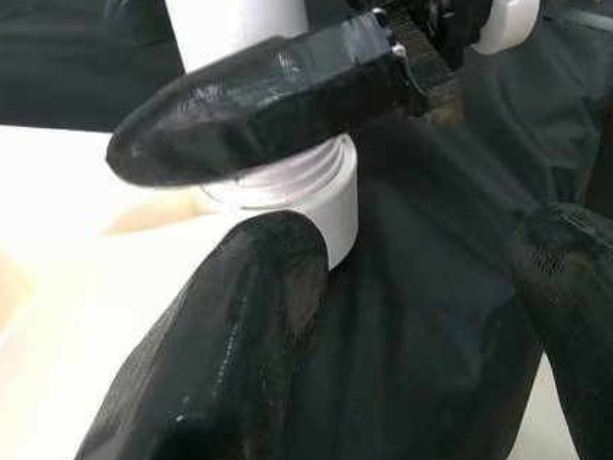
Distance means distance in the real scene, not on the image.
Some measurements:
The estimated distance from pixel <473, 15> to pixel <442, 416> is 4 in.
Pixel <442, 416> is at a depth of 6 in.
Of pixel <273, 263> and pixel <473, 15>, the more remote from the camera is pixel <473, 15>.
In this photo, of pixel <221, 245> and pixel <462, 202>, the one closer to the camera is pixel <221, 245>.
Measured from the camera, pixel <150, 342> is 3 in away.
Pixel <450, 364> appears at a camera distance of 7 in.
